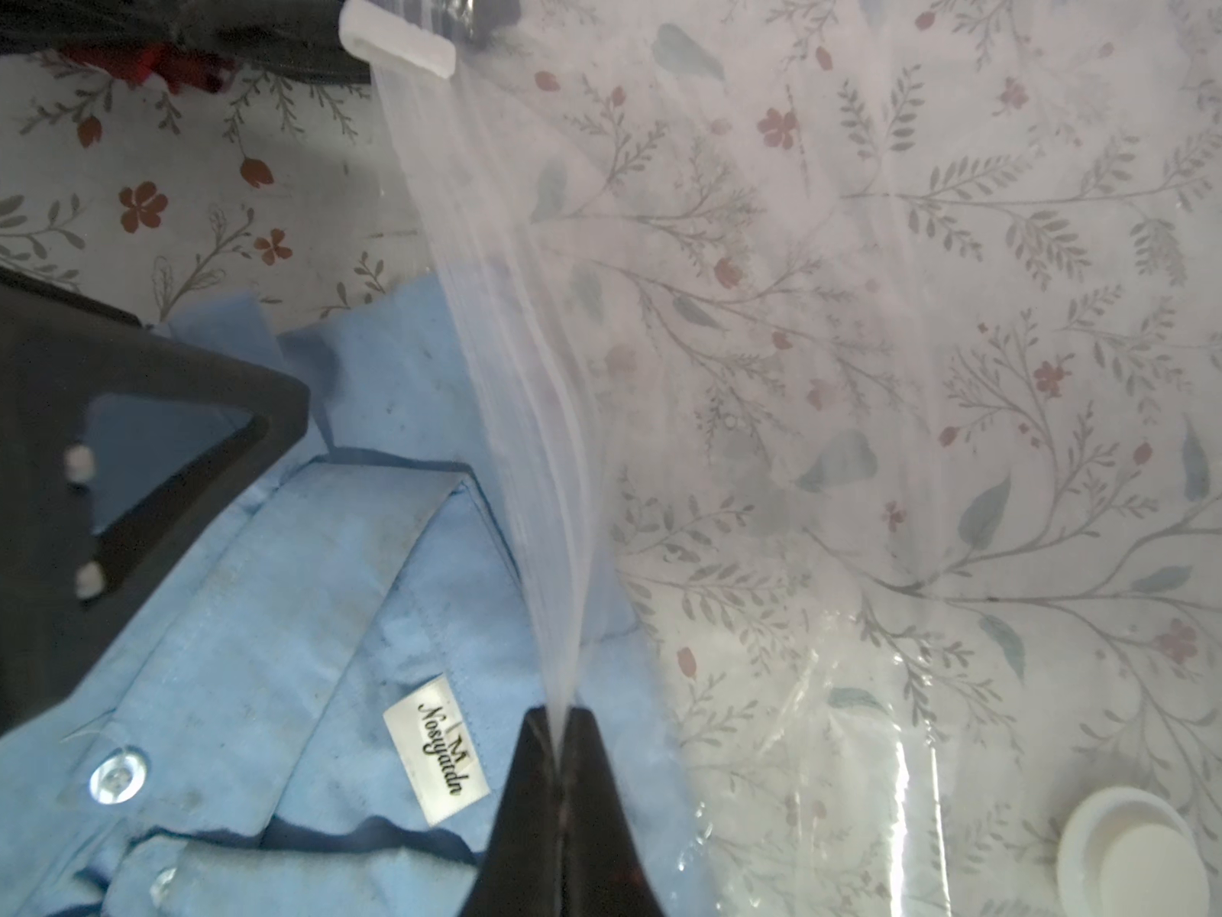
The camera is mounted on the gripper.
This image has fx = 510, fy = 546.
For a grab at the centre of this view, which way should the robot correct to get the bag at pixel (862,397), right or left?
right
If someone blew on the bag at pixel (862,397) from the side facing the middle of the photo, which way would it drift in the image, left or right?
right
